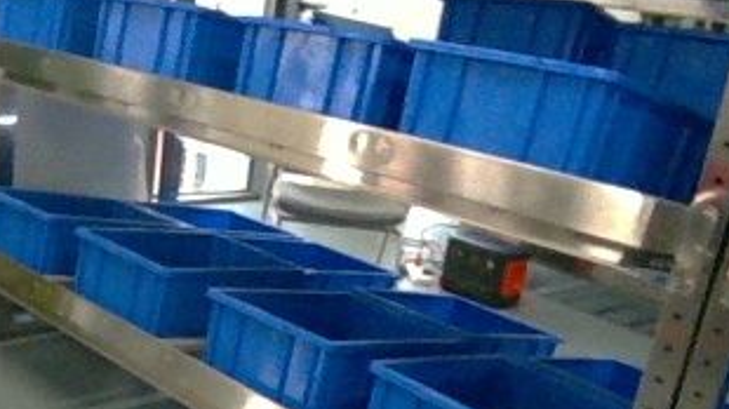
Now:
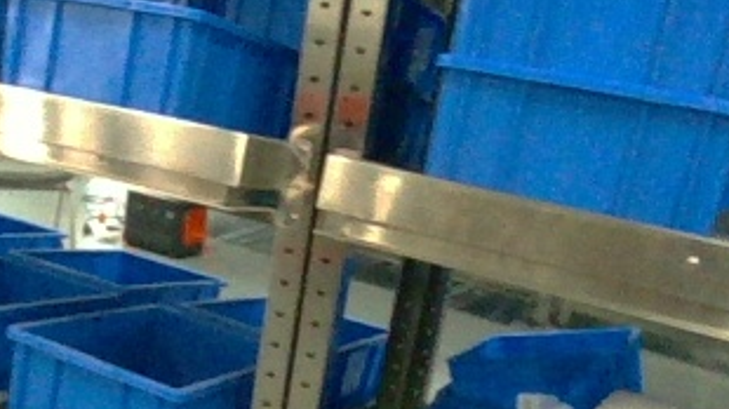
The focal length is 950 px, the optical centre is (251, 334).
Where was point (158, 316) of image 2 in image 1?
[503, 366]
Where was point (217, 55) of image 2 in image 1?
[623, 116]
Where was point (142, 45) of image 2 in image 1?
[549, 104]
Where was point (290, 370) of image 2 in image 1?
out of view
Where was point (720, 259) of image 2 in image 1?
out of view
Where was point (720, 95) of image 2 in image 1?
out of view
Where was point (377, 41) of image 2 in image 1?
out of view
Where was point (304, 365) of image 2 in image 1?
out of view
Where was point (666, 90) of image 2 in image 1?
out of view
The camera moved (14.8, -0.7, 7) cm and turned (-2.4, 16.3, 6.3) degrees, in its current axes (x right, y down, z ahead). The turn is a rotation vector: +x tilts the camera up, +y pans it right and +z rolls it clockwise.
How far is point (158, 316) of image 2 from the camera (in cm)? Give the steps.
Same point in image 1: (503, 366)
Lens distortion: small
Without the rotation = (503, 366) rotated by (2.4, -16.3, -6.3) degrees = (227, 313)
Parallax in x = 227 - 158 = 69 px
Pixels from centre = 227 - 251 = -24 px
Depth = (focal length · move right - pixels from centre · move ahead) / parallax = (950 · 14.8 - (-24) · 7) / 69 = (14060 - (-168)) / 69 = 14228 / 69 = 206.2 cm
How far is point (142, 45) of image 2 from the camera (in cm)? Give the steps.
Same point in image 1: (549, 104)
Lens distortion: small
Without the rotation = (549, 104) rotated by (2.4, -16.3, -6.3) degrees = (244, 56)
Parallax in x = 244 - 142 = 102 px
Pixels from centre = 244 - 251 = -7 px
Depth = (focal length · move right - pixels from centre · move ahead) / parallax = (950 · 14.8 - (-7) · 7) / 102 = (14060 - (-49)) / 102 = 14109 / 102 = 138.3 cm
